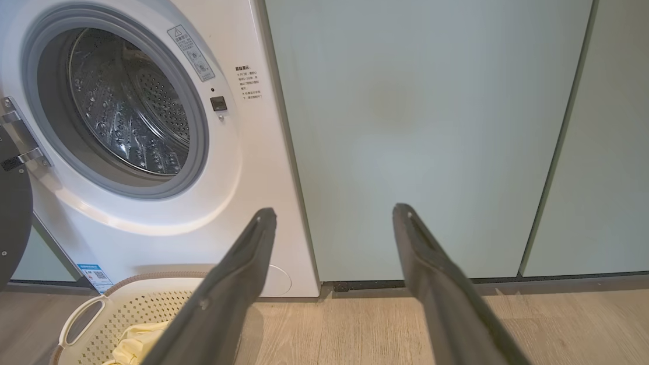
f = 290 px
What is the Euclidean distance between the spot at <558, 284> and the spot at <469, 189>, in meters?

0.408 m

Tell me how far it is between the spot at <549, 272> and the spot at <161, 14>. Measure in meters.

0.822 m

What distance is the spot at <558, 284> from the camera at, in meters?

0.635 m

